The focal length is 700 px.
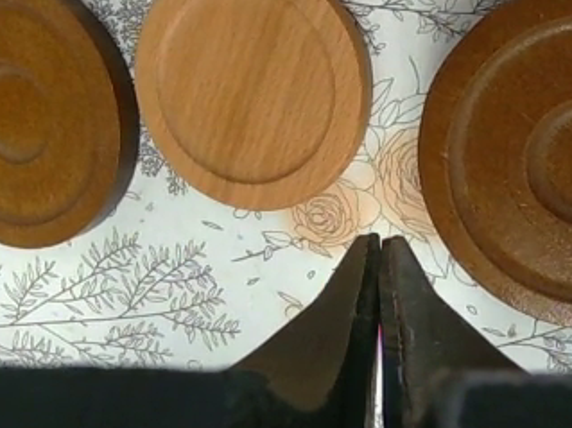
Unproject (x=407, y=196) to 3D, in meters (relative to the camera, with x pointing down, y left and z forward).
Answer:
(-0.006, -0.042, 0.239)

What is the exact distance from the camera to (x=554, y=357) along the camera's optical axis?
0.234m

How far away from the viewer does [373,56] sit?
0.230 meters

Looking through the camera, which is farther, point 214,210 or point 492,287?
point 214,210

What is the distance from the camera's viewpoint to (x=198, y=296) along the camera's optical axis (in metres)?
0.290

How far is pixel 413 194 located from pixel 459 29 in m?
0.058

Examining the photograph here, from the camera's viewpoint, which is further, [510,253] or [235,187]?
[235,187]

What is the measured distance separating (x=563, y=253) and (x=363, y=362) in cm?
15.0

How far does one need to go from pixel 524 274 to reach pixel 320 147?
0.080 m

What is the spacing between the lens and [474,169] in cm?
21.7

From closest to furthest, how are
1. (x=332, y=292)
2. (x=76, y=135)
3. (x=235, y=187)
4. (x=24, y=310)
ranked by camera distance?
(x=332, y=292), (x=235, y=187), (x=76, y=135), (x=24, y=310)

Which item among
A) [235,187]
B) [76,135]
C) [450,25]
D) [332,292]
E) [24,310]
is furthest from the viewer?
[24,310]

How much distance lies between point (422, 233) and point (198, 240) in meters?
0.091

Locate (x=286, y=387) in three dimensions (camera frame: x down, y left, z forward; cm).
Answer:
(1.7, 0.0, 7.3)

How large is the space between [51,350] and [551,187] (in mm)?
233

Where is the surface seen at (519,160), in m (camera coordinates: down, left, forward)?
(-0.017, -0.072, 0.211)

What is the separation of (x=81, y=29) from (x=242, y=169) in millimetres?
78

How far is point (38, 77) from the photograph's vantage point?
28.0 cm

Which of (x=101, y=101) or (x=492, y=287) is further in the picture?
(x=101, y=101)

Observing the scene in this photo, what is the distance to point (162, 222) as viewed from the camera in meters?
0.287

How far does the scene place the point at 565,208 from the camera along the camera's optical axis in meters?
0.209

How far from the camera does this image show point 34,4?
26.8 cm

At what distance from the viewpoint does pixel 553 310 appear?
0.712 feet
